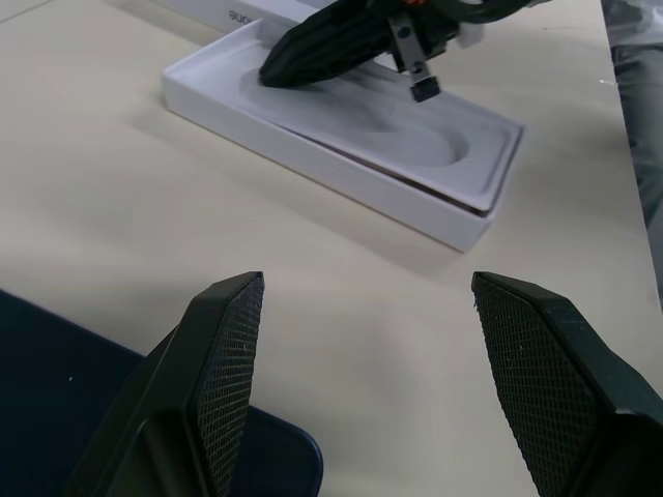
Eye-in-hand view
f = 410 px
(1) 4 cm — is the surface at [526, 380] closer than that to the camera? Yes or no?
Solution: no
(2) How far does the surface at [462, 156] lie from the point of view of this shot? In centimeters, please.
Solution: 20.8 cm
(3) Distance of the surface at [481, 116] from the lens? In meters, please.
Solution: 0.230 m
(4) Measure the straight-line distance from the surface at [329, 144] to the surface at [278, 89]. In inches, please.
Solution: 2.4 in
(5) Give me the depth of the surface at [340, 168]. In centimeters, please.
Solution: 18.7 cm
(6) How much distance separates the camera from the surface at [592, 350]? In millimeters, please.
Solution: 64 mm
